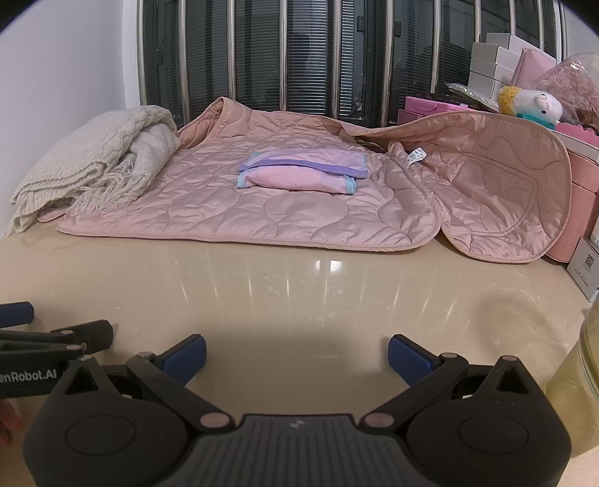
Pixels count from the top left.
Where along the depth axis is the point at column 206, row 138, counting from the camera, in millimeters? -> That's 639 millimeters.
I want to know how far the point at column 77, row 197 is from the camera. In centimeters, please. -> 32.5 centimeters, roughly.
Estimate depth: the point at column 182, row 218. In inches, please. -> About 11.1 inches from the camera.
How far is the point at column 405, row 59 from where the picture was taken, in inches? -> Close to 23.4 inches.
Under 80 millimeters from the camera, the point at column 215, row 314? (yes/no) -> No.
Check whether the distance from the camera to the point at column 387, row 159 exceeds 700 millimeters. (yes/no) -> No.
